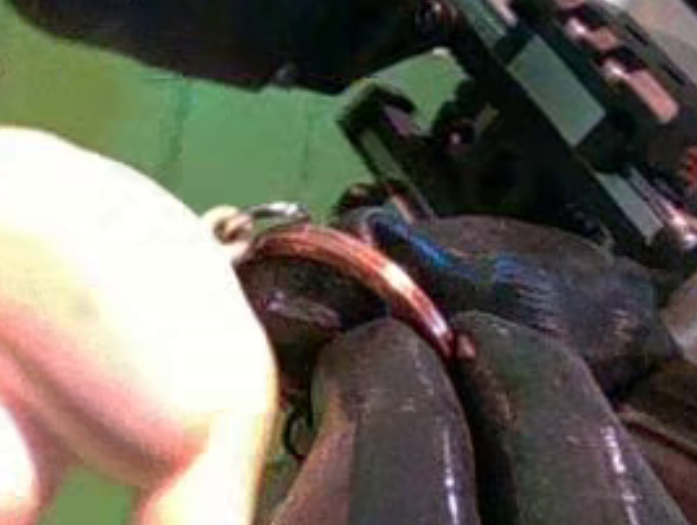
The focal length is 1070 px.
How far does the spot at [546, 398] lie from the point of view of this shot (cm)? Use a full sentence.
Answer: In this image, the depth of the spot at [546, 398] is roughly 8.1 cm.
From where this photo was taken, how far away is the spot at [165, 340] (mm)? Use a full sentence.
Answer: In this image, the depth of the spot at [165, 340] is roughly 94 mm.
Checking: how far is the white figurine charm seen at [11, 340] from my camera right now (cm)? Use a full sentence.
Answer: From the lens, the white figurine charm seen at [11, 340] is about 9.3 cm away.
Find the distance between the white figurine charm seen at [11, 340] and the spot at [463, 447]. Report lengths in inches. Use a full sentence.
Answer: Measured point to point, the white figurine charm seen at [11, 340] and the spot at [463, 447] are 1.6 in apart.
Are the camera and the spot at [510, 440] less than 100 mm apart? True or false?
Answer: True
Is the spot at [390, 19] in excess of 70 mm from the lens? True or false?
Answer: True
